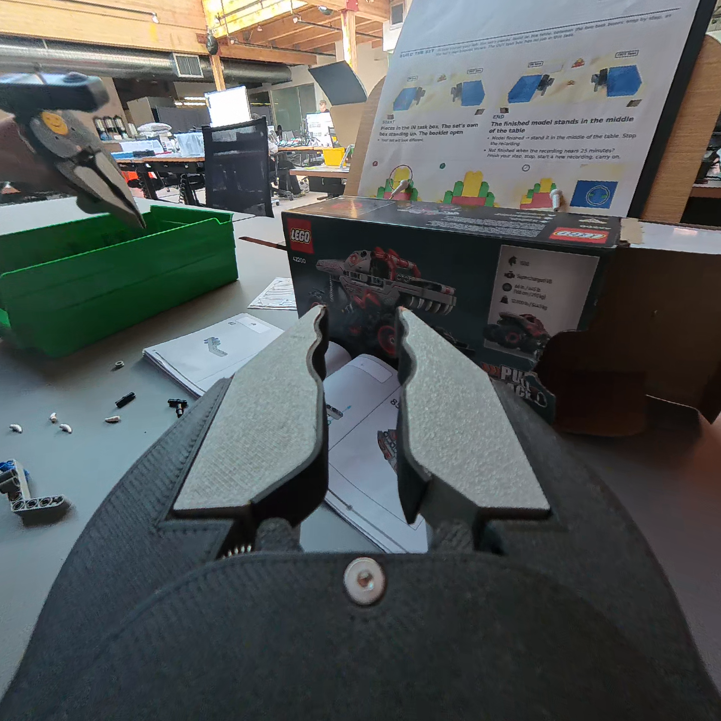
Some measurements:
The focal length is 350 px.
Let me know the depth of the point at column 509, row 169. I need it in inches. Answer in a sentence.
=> The point at column 509, row 169 sits 13.1 in from the camera.
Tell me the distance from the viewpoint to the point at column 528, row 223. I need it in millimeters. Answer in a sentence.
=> Measured from the camera, the point at column 528, row 223 is 235 mm away.
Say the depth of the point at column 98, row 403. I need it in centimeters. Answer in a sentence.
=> The depth of the point at column 98, row 403 is 32.0 cm.
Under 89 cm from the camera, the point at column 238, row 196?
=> No
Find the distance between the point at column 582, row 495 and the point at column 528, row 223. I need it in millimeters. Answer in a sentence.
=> Going straight from the point at column 582, row 495 to the point at column 528, row 223 covers 221 mm.
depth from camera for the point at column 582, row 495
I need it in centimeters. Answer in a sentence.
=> From the lens, the point at column 582, row 495 is about 6.7 cm away.
